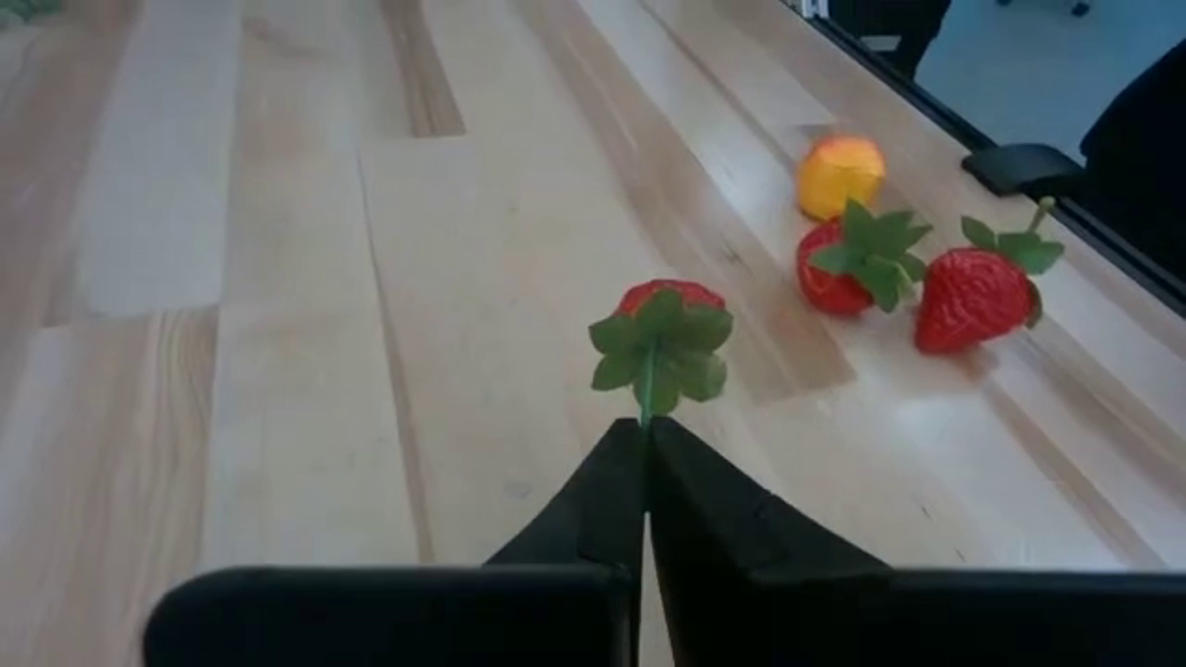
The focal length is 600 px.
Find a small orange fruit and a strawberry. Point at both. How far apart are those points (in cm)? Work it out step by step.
Small orange fruit: pixel (842, 167), depth ~ 21.6 cm
Strawberry: pixel (983, 299), depth ~ 17.9 cm
Gap in the image plane ~ 5.7 cm
Depth gap = 21.6 - 17.9 = 3.7 cm
Distance = sqrt(gap in the image plane**2 + depth gap**2) = sqrt(5.7**2 + 3.7**2) = 6.8 cm
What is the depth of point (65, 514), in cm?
12.9
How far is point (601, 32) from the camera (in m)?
0.33
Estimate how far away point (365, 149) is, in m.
0.23
